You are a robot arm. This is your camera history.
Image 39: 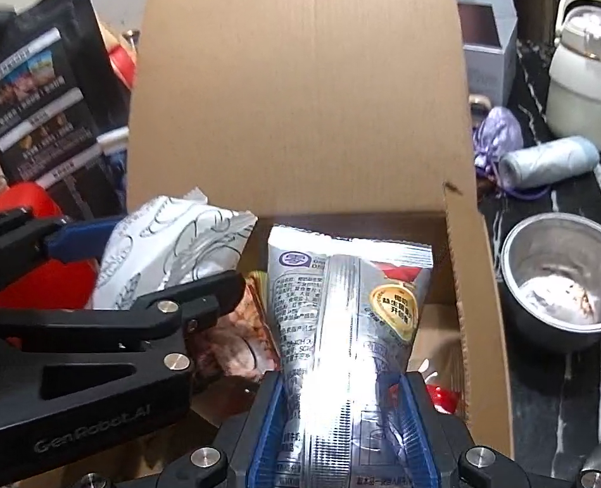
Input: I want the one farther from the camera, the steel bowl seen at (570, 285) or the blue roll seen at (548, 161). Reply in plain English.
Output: The blue roll is deeper.
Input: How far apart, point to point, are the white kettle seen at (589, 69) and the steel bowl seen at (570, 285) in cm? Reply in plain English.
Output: They're about 23.7 centimeters apart.
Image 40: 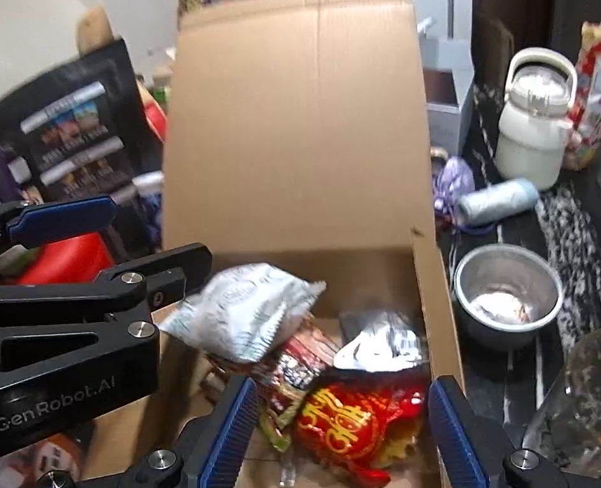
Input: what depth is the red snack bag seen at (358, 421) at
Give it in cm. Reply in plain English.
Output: Around 21.9 centimeters.
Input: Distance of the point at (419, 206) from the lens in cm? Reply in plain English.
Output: I'd say 29.3 centimeters.
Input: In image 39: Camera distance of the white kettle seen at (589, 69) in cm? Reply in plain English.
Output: Around 28.8 centimeters.
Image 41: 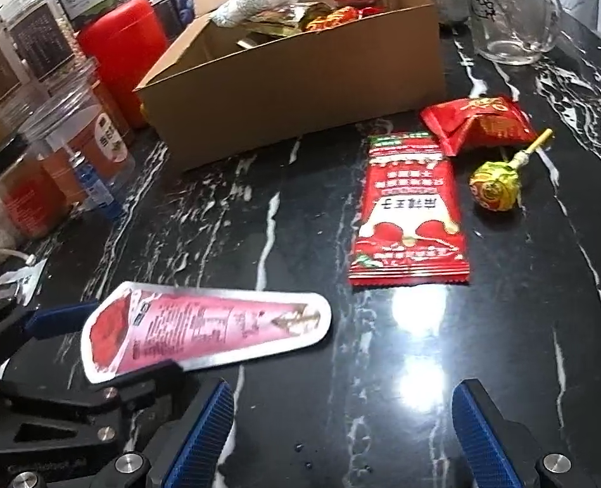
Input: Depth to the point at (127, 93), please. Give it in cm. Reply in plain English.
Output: Maybe 40.7 centimeters.
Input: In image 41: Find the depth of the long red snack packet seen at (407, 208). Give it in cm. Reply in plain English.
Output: I'd estimate 21.0 centimeters.
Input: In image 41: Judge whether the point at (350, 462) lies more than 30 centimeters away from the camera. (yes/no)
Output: no
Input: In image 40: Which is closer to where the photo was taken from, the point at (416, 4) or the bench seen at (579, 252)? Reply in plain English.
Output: The bench seen at (579, 252).
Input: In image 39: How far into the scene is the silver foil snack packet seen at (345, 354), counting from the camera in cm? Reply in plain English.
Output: 10.6 centimeters, roughly.
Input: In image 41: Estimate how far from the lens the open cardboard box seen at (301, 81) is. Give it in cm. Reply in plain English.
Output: 27.1 centimeters from the camera.
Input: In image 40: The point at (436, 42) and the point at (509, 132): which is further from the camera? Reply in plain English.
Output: The point at (436, 42).
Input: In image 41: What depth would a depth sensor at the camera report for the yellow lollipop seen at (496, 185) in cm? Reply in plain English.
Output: 18.7 centimeters.
